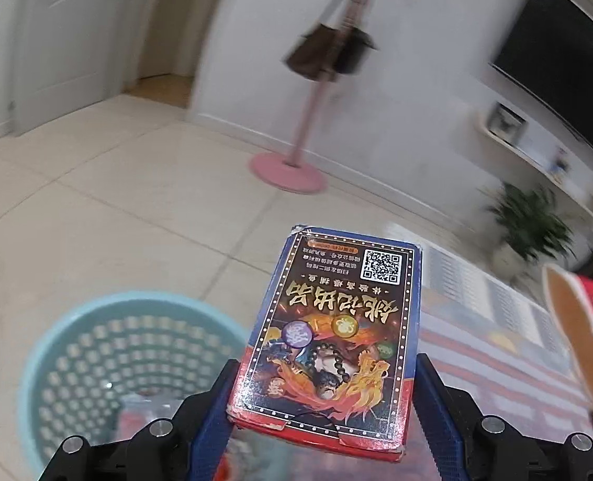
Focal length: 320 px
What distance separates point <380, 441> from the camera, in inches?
3.1 inches
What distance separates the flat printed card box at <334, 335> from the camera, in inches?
4.2 inches
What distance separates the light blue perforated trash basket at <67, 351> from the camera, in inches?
10.6 inches
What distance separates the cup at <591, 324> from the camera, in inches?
4.1 inches
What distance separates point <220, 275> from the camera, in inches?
34.1 inches
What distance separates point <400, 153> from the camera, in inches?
61.6 inches
